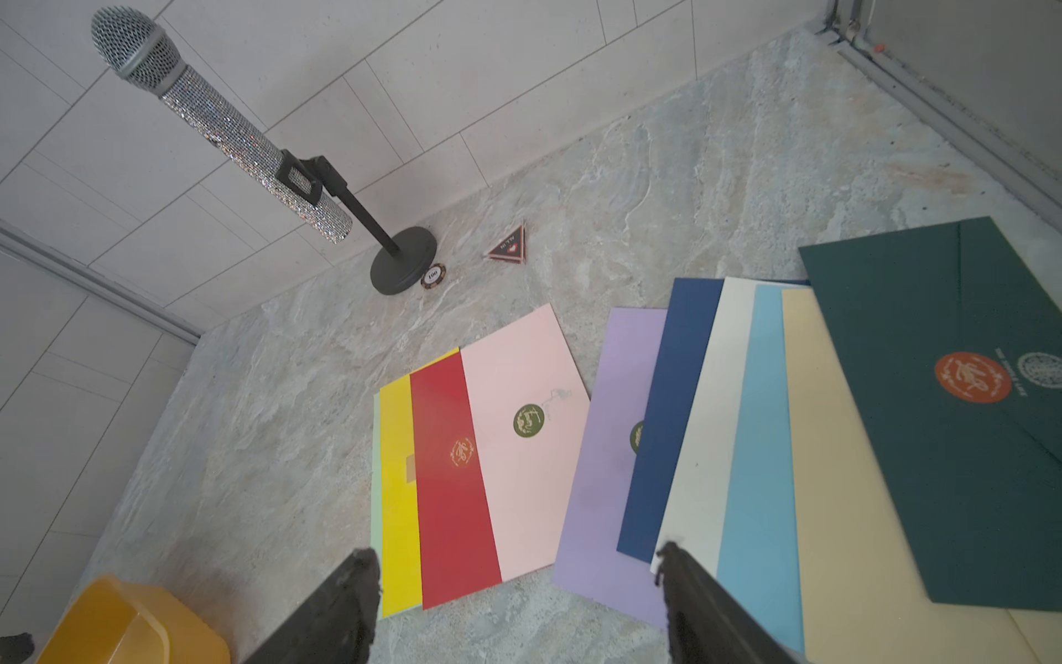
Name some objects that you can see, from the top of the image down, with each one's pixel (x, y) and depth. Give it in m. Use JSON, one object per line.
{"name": "silver microphone", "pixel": [140, 52], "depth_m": 0.306}
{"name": "black microphone stand", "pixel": [402, 259], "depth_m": 0.532}
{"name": "navy blue envelope", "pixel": [693, 304], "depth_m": 0.320}
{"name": "pink envelope", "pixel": [529, 400], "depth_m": 0.347}
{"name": "purple envelope", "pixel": [588, 564], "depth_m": 0.264}
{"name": "light blue envelope", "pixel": [758, 565], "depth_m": 0.223}
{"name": "yellow envelope", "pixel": [401, 584], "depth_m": 0.318}
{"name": "beige envelope", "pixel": [865, 600], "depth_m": 0.196}

